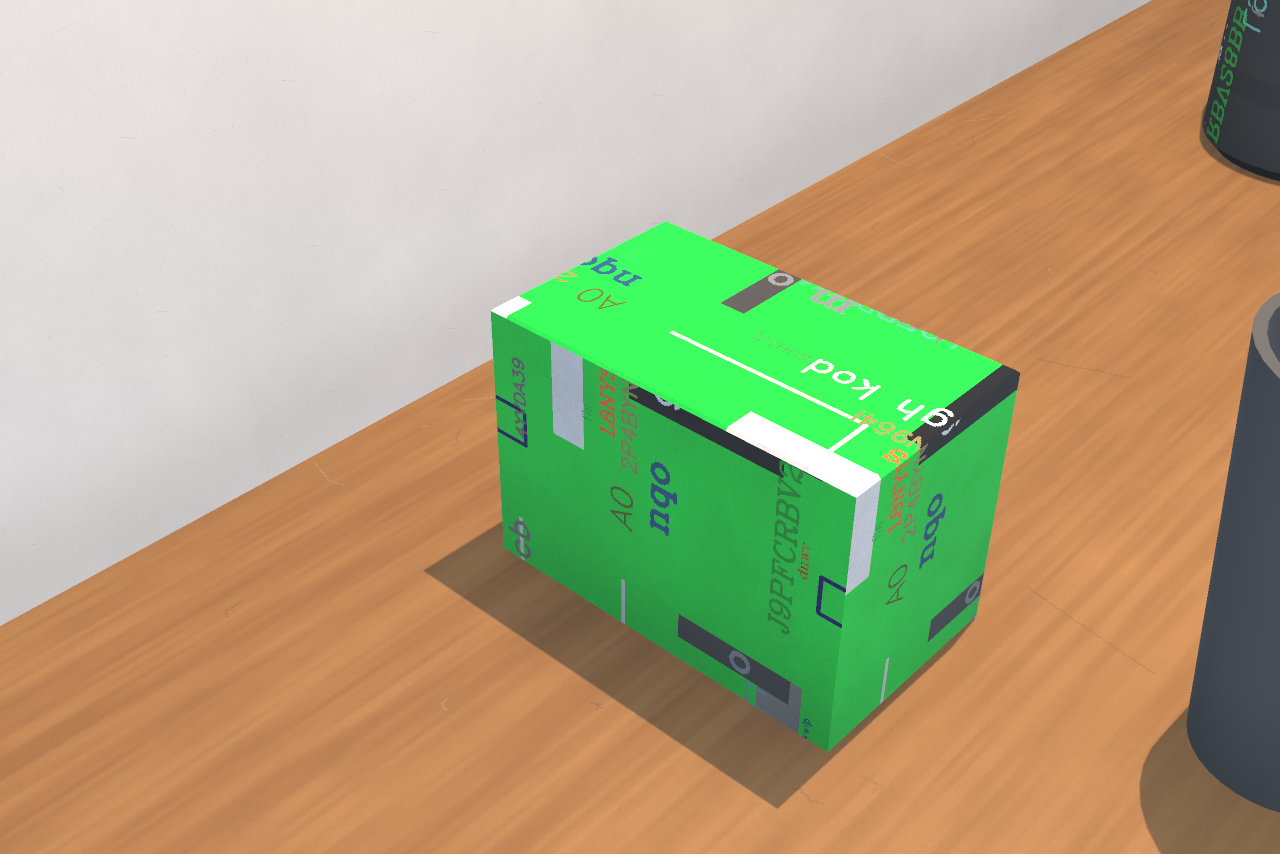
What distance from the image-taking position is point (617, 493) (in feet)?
1.265

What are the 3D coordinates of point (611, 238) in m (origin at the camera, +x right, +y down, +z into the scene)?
(-0.011, -0.074, 0.595)

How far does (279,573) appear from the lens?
1.398 feet

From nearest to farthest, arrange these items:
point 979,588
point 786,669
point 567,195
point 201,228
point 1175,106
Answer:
point 786,669
point 979,588
point 201,228
point 567,195
point 1175,106

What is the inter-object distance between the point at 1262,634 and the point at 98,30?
1.055ft

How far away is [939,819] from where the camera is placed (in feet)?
1.168

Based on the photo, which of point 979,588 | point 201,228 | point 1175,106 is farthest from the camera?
point 1175,106

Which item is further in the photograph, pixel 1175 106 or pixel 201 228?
pixel 1175 106

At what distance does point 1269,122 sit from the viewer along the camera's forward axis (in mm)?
622

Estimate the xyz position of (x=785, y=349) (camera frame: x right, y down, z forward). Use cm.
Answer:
(3.6, -1.9, 37.4)

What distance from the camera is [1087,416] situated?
0.493 meters

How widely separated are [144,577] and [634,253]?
0.164 m

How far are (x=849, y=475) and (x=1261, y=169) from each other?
38.8cm

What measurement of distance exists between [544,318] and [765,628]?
0.095 meters

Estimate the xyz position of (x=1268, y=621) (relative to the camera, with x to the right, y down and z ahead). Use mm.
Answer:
(137, 42, 331)

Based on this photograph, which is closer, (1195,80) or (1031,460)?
(1031,460)

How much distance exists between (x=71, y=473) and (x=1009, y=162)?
40.4 cm

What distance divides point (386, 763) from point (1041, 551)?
0.640 feet

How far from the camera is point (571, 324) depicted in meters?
0.383

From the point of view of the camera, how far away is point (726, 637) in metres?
0.380

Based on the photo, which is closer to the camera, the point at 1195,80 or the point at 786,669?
the point at 786,669

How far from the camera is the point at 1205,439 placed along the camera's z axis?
1.584 feet

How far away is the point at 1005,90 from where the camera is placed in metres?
0.713
